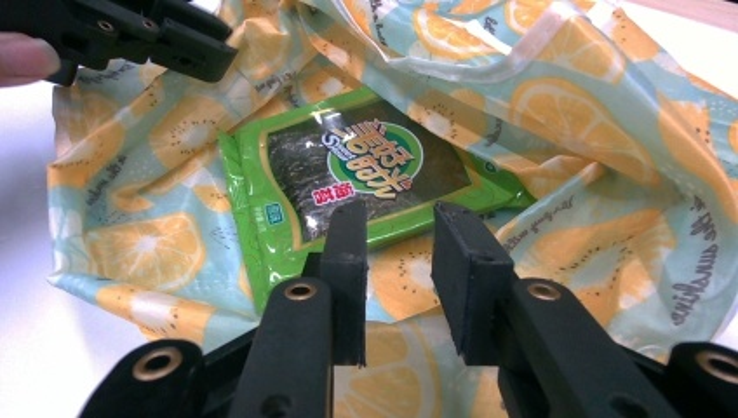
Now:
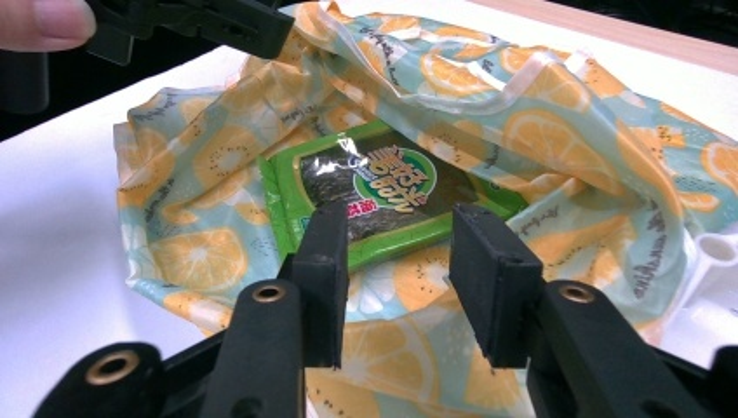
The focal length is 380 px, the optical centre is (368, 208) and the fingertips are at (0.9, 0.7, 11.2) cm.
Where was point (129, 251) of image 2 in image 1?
[56, 241]
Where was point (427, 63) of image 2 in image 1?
[420, 19]
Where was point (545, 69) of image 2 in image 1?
[566, 25]
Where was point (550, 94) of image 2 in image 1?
[572, 59]
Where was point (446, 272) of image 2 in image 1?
[429, 270]
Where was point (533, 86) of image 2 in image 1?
[549, 47]
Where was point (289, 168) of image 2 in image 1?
[255, 145]
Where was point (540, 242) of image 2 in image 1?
[550, 241]
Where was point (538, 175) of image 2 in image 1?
[550, 156]
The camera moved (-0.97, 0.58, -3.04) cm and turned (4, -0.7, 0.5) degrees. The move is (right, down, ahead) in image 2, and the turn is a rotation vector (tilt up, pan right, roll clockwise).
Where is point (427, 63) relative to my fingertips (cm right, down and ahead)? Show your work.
Match in image 1: (420, 19)
Lens distortion: small
Without the rotation = (420, 19) rotated by (-4, 0.7, -0.5) degrees = (422, 50)
Disparity in y = 50 - 63 = -13 px
Pixels from centre = 50 - 208 = -158 px
Depth = (focal length · move down - pixels from centre · move ahead) / disparity = (380 · 0.58 - (-158) · (-3.04)) / (-13) = (220.4 - 480.32) / (-13) = -259.92 / (-13) = 20.0 cm
Right of the camera = (x - centre x) · depth / focal length = (427 - 368) · 20.0 / 380 = 3.1 cm
Down from the camera = (y - centre y) · depth / focal length = (63 - 208) · 20.0 / 380 = -7.6 cm
From the fingertips = (right, down, depth) - fingertips = (3.1, -7.6, 20.0) - (0.9, 0.7, 11.2) = (2.2, -8.3, 8.8) cm
Would closing now pinch that exact spot? no
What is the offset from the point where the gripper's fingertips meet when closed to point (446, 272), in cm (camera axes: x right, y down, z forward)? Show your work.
Match in image 1: (429, 270)
Lens distortion: small
Without the rotation = (429, 270) rotated by (-4, 0.7, -0.5) degrees = (435, 297)
Disparity in y = 297 - 272 = 25 px
Pixels from centre = 297 - 208 = 89 px
Depth = (focal length · move down - pixels from centre · move ahead) / disparity = (380 · 0.58 - 89 · (-3.04)) / 25 = (220.4 - (-270.56)) / 25 = 490.96 / 25 = 19.6 cm
Right of the camera = (x - centre x) · depth / focal length = (446 - 368) · 19.6 / 380 = 4.0 cm
Down from the camera = (y - centre y) · depth / focal length = (272 - 208) · 19.6 / 380 = 3.3 cm
From the fingertips = (right, down, depth) - fingertips = (4.0, 3.3, 19.6) - (0.9, 0.7, 11.2) = (3.1, 2.6, 8.4) cm
Would closing now pinch that exact spot? no
